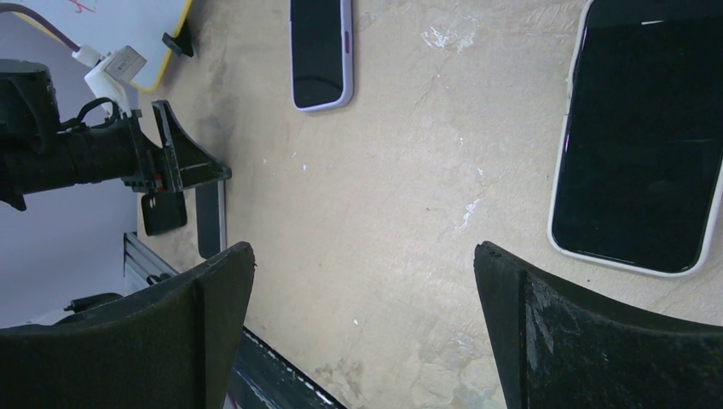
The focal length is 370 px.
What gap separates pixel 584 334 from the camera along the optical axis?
0.075 metres

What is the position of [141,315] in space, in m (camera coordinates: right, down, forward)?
(-0.048, 0.022, 0.077)

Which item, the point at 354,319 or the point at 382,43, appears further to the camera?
the point at 354,319

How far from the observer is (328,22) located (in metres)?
0.333

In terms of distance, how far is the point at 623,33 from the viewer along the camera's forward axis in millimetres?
197

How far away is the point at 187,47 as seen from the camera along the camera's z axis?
0.503 metres

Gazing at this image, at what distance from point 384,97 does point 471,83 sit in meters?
0.079

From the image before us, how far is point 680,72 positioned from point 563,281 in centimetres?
16.1

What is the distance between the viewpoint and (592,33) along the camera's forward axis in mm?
207

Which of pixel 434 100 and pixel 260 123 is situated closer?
pixel 434 100

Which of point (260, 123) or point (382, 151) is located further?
point (260, 123)

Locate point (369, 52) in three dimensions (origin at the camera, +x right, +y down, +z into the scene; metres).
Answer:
(0.001, -0.138, 0.321)

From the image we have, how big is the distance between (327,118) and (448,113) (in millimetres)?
130

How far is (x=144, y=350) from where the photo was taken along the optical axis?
76 millimetres

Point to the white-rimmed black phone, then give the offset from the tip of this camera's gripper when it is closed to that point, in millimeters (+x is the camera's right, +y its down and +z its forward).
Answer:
[639, 145], offset (148, -50, 47)

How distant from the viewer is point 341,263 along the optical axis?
36.5 cm

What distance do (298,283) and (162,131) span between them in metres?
0.219

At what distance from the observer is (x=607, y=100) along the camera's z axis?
8.07 inches
